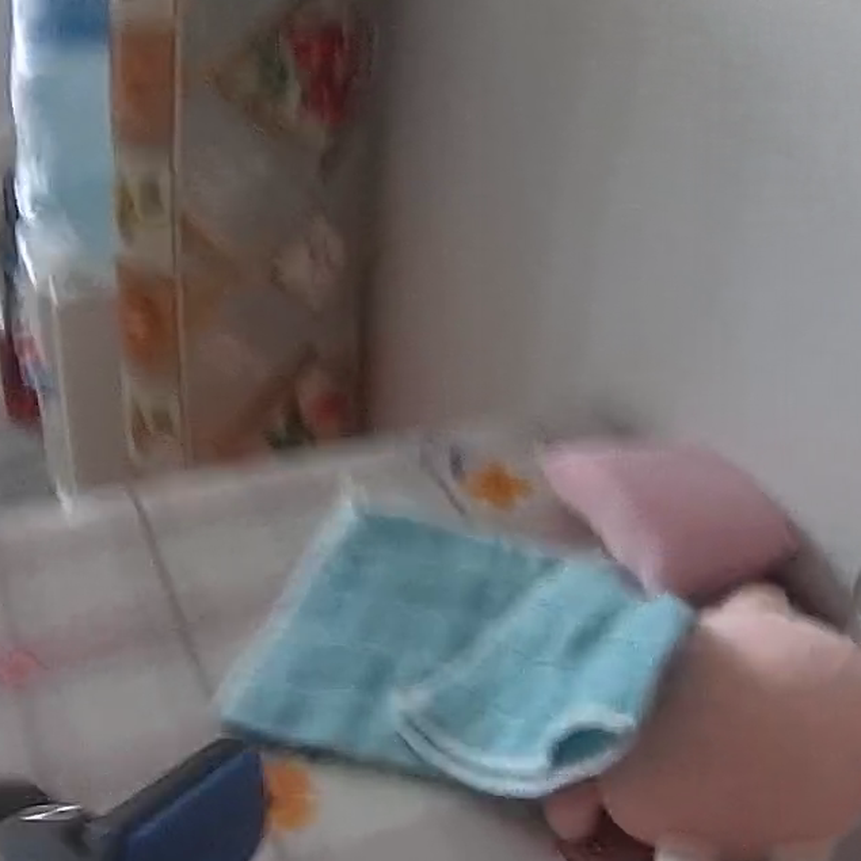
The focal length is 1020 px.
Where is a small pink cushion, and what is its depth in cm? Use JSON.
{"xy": [677, 514], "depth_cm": 45.8}
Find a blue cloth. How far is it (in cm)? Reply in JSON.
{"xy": [503, 667], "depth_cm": 38.5}
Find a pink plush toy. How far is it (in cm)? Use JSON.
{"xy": [759, 753], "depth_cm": 29.6}
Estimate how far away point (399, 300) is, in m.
0.779
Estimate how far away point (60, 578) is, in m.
0.404
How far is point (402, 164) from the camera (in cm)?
73.3
